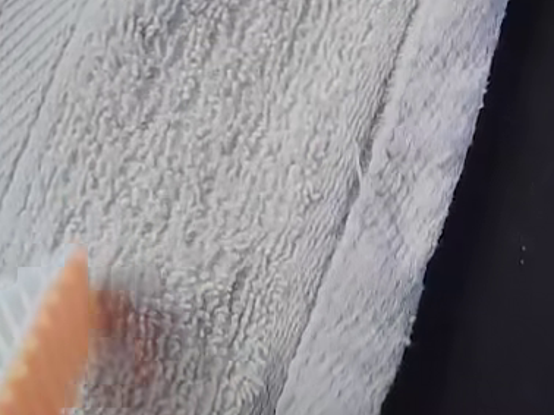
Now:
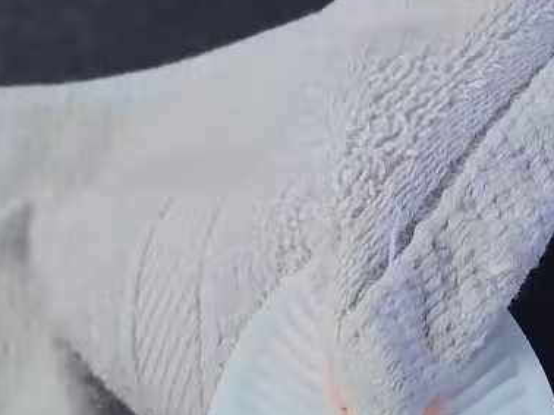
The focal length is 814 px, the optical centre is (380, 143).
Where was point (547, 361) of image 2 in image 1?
out of view
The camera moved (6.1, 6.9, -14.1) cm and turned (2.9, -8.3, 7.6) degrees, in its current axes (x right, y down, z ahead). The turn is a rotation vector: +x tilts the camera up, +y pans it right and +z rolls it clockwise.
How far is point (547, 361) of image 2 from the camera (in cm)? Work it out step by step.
In image 1: out of view, so can't triangulate
Depth by eye ≈ 20.4 cm
